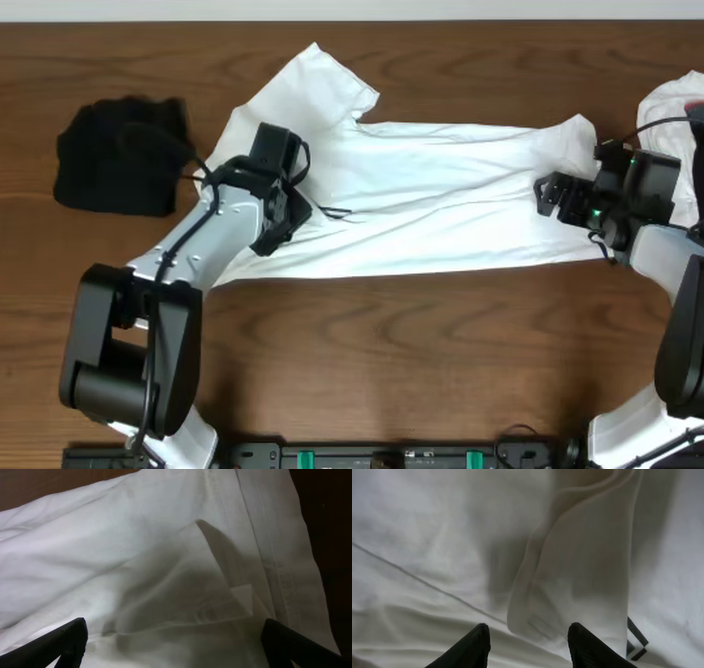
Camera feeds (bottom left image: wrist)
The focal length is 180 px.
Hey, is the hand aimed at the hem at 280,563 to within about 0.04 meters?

no

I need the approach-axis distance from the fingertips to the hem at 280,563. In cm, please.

2.2 centimeters

